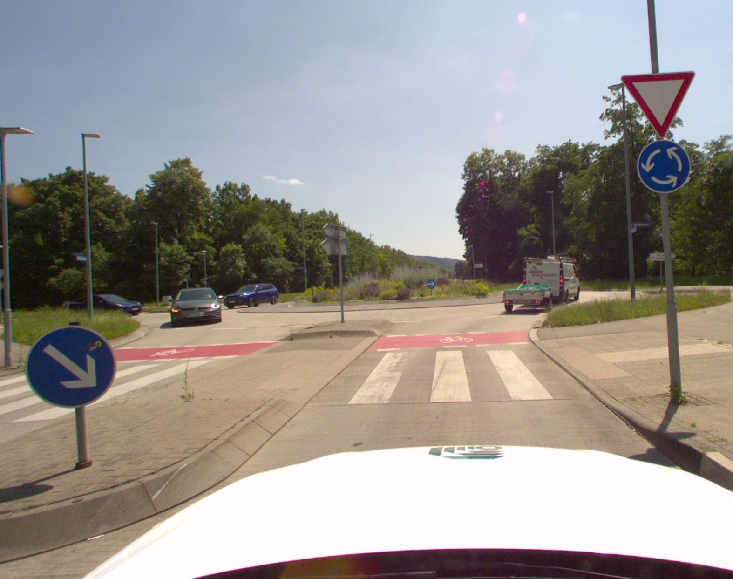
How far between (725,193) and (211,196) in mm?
61818

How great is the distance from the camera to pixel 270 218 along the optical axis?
7309 cm

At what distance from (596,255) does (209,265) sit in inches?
1776

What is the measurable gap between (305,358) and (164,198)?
61.2 meters

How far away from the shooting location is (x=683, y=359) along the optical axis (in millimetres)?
6154

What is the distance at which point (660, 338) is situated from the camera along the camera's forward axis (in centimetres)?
808

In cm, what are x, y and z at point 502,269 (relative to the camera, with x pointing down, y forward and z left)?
(-345, 7469, -2369)

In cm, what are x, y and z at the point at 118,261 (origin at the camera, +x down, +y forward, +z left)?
(-359, 6407, 2979)

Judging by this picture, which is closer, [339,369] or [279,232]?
[339,369]

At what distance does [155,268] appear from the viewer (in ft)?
191

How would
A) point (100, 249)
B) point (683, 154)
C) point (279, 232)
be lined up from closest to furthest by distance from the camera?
point (683, 154) < point (100, 249) < point (279, 232)

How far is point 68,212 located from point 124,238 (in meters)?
6.16

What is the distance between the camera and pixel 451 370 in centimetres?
715

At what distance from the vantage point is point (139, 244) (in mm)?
61234

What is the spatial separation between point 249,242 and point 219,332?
47672 millimetres

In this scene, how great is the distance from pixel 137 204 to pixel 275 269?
20272 mm

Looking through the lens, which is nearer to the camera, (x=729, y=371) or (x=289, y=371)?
(x=729, y=371)

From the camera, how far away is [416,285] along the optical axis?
95.3 feet

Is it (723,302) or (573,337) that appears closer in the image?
(573,337)

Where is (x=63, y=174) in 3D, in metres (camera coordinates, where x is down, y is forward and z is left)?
(-13.99, 63.97, 35.87)

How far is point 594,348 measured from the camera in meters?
7.84

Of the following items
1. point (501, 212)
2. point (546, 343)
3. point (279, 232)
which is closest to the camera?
point (546, 343)

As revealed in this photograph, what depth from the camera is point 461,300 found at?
76.7 feet
